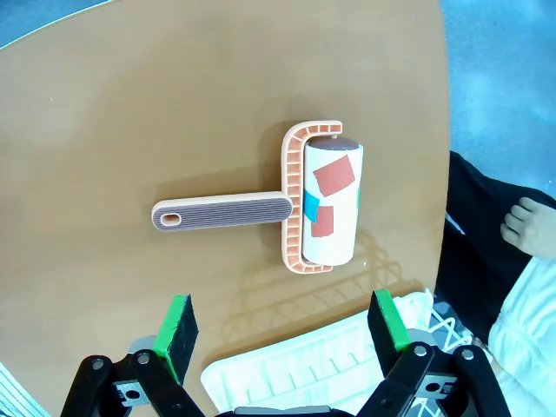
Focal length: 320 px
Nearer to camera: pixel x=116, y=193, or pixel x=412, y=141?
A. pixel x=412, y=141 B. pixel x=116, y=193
B.
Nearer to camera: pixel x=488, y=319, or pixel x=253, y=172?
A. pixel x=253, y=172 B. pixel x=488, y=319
A.
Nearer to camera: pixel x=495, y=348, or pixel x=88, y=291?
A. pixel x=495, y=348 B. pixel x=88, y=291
B.
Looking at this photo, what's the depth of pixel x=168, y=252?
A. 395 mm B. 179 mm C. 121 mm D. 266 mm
D.
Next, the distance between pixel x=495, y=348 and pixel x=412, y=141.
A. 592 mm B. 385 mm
A.
